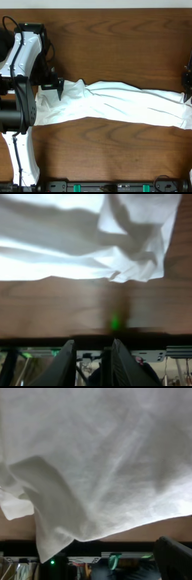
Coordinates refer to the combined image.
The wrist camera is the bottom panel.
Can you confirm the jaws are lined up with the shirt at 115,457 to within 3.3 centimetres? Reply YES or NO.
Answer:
NO
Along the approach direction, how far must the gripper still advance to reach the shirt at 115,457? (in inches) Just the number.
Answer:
0.8
